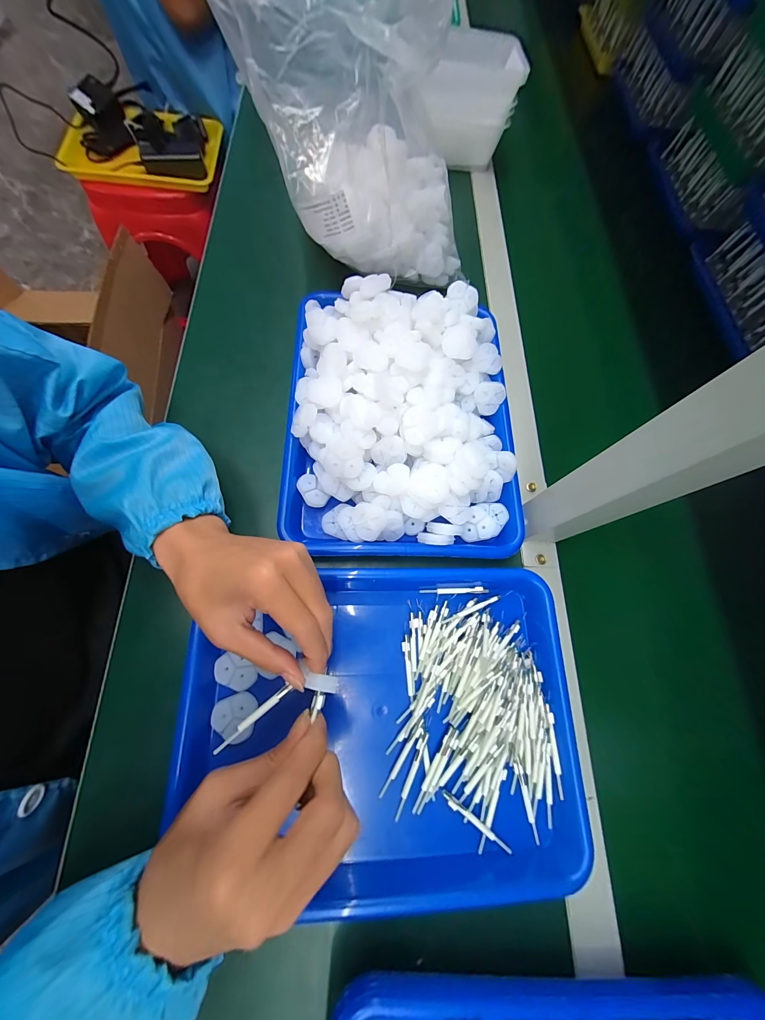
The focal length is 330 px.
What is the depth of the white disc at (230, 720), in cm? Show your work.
Opposite edges: (234, 693), (234, 744)
Physical size ≈ 4.2 cm
Apparent size = 744 - 693 = 51 px
Depth = focal length * physical size / apparent size = 330 * 4.2 / 51 = 27.2 cm
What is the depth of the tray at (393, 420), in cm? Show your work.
Opposite edges: (381, 274), (381, 556)
Physical size ≈ 30.7 cm
Apparent size = 556 - 274 = 282 px
Depth = focal length * physical size / apparent size = 330 * 30.7 / 282 = 35.9 cm
